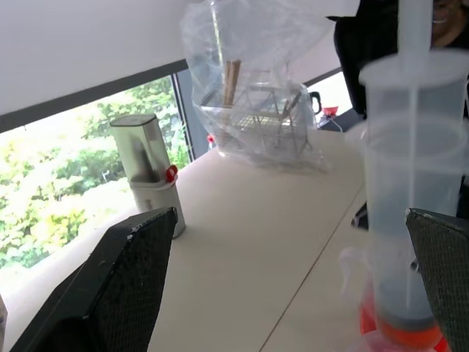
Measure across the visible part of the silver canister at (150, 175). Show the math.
True span ≈ 5.8 cm
Opposite edges: (129, 183), (165, 171)
Span in pixels = √((165 − 129)² + (183 − 171)²) = 38 px
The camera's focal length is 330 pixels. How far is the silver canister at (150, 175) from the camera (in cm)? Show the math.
Distance = focal length × true span ÷ span in pixels = 330 × 5.8 ÷ 38 = 50.4 cm
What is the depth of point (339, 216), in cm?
54.1
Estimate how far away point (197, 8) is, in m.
0.570
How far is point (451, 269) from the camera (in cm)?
7.9
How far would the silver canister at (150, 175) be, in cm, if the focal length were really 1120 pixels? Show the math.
Distance = focal length × true span ÷ span in pixels = 1120 × 5.8 ÷ 38 = 170.9 cm
